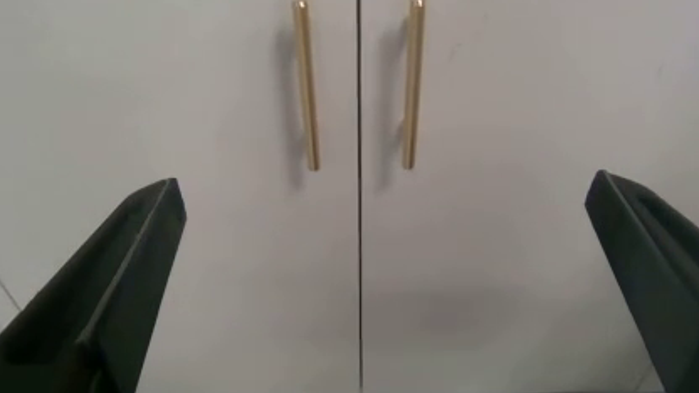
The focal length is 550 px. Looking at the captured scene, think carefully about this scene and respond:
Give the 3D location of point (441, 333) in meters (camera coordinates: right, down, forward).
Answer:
(0.100, 0.149, 0.595)

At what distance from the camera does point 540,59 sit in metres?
0.381

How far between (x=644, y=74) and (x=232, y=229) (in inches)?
13.57

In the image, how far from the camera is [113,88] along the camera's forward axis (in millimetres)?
393

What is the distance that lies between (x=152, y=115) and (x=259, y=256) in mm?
166

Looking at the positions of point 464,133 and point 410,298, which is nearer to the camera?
point 464,133

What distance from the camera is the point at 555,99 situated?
15.85 inches

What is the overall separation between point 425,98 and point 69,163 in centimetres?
28.4

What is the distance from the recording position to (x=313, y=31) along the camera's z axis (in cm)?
36.5

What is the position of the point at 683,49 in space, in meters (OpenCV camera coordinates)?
(0.227, -0.100, 0.378)

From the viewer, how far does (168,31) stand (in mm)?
365

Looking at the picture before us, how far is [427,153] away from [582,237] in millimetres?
180

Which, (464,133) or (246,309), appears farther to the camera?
(246,309)

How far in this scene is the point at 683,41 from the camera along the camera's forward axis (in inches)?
14.73

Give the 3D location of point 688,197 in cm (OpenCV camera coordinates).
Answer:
(29.2, 0.1, 47.3)

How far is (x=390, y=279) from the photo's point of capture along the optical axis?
0.534m

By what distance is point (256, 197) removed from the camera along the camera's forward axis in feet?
1.515

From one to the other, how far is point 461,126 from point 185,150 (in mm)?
212

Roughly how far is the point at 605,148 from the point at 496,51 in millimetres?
132

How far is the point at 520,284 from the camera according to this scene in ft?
1.786

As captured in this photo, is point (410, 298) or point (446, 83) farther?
point (410, 298)
